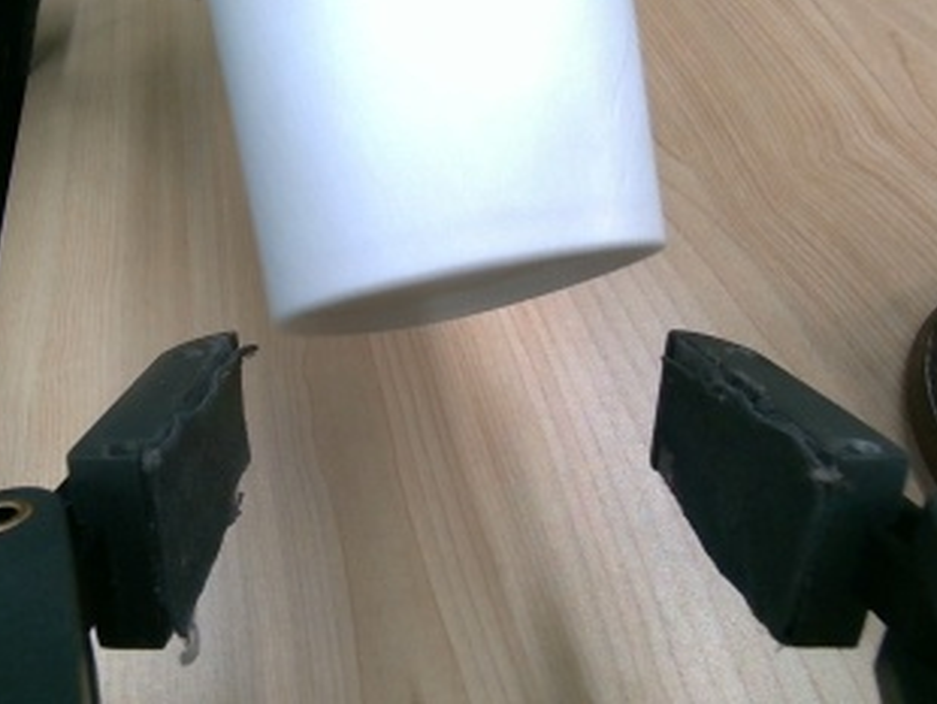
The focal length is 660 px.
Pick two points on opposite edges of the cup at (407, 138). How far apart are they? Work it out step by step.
Real span ≈ 5.7 cm
Edges: (242, 162), (646, 105)
Span in pixels = √((646 - 242)² + (162 - 105)²) = 408 px
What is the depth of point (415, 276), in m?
0.083
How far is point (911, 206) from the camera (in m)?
0.199
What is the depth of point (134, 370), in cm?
21.8
